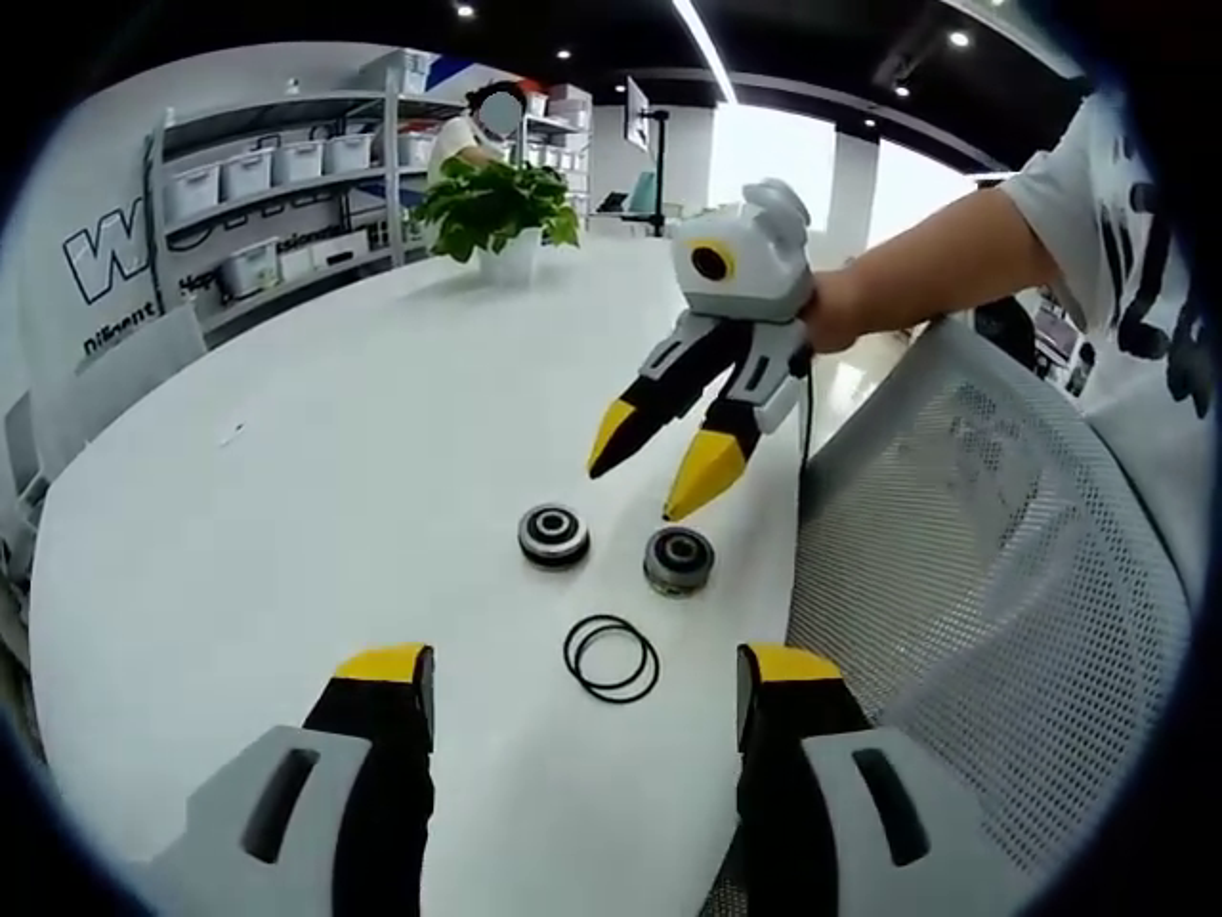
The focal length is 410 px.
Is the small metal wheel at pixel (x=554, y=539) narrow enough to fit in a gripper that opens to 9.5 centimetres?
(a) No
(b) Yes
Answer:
b
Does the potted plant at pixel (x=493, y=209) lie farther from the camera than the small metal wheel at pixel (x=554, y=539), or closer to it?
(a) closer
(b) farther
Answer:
b
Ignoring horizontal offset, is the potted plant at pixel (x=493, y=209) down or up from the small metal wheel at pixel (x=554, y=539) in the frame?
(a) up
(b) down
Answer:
a
